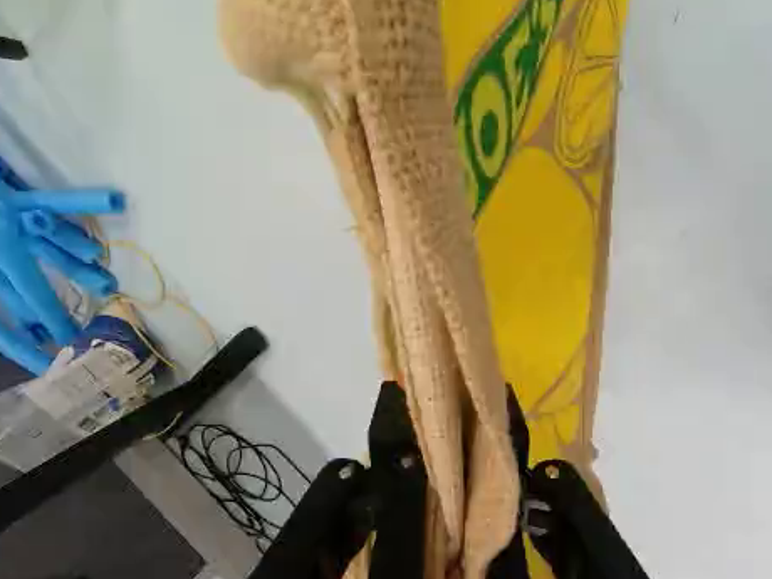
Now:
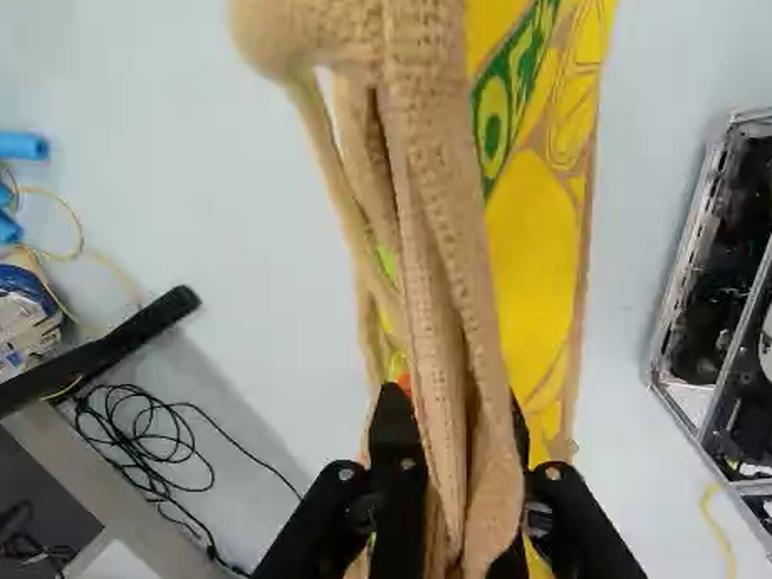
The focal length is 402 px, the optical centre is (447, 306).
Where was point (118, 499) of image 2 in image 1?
[219, 534]
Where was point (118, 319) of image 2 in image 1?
[201, 362]
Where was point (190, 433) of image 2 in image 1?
[275, 473]
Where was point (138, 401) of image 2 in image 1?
[228, 441]
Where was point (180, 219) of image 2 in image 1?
[239, 258]
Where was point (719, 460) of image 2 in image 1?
out of view
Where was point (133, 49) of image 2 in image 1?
[176, 87]
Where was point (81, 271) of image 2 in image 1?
[167, 317]
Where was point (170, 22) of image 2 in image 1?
[204, 49]
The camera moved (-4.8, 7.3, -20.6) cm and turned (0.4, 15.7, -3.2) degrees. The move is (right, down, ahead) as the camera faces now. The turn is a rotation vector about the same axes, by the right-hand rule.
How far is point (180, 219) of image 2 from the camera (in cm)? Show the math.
Same point in image 1: (239, 258)
Lens distortion: small
Corrected for the turn = (239, 258) rotated by (-0.4, -15.7, 3.2) degrees = (76, 233)
Parallax in x = 76 - 180 = -104 px
Pixels from centre = 76 - 447 = -371 px
Depth = (focal length * move right - pixels from centre * move ahead) / parallax = (402 * (-4.8) - (-371) * (-20.6)) / (-104) = (-1929.6 - 7642.6) / (-104) = -9572.2 / (-104) = 92.0 cm
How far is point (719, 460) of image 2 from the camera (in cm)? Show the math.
Same point in image 1: out of view, so can't triangulate
Estimated depth: about 60.2 cm
